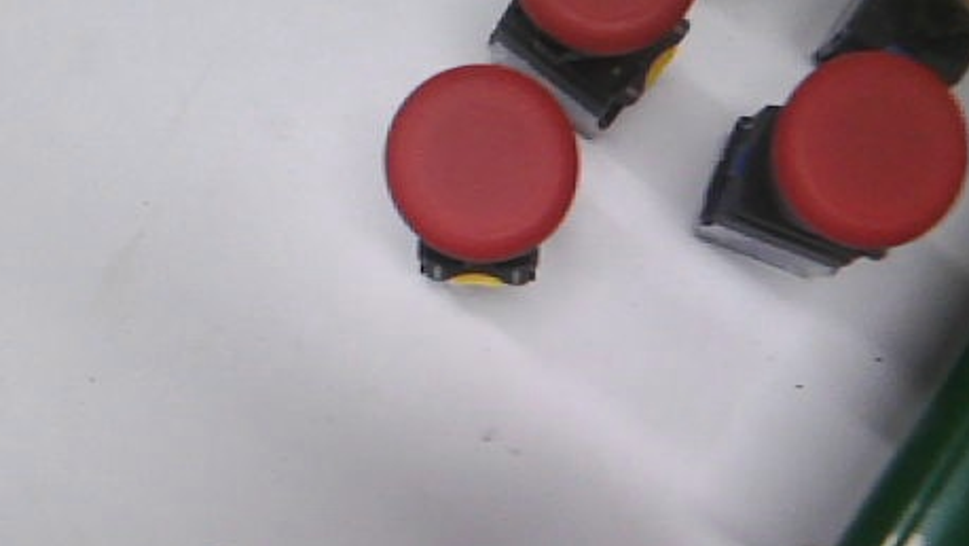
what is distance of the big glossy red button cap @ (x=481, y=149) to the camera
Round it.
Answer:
~8in
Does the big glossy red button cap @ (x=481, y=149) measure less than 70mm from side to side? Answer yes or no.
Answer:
Yes
